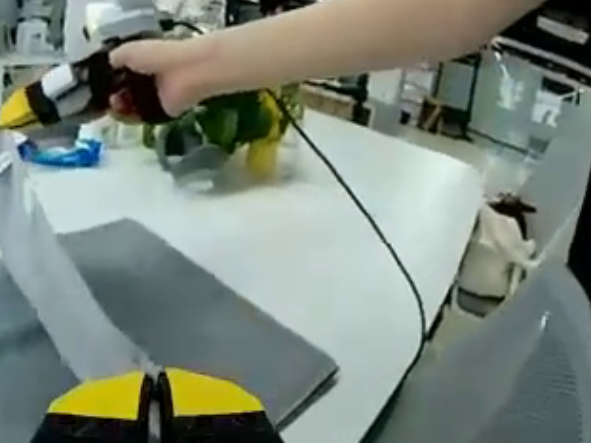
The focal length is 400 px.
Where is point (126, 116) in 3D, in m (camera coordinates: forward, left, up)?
(0.346, 0.157, 0.099)

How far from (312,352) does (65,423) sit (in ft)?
1.126

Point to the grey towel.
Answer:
(90,335)

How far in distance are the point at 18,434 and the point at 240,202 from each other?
544 millimetres

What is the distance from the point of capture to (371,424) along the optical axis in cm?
33.2

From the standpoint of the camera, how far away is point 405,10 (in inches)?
11.58

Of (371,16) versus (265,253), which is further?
(265,253)

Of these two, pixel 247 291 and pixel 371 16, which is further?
pixel 247 291

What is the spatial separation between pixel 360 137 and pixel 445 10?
1.251 metres

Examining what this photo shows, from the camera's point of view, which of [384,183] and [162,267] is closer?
[162,267]

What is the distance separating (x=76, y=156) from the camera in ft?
2.207

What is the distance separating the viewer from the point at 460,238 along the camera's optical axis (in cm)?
80.1

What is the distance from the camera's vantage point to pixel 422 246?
0.714 metres

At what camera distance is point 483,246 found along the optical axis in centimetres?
103.8

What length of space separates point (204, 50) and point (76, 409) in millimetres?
296

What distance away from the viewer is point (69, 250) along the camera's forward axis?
434 millimetres

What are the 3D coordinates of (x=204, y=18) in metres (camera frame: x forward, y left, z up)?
(1.617, 0.367, 0.914)

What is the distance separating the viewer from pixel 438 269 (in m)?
0.647
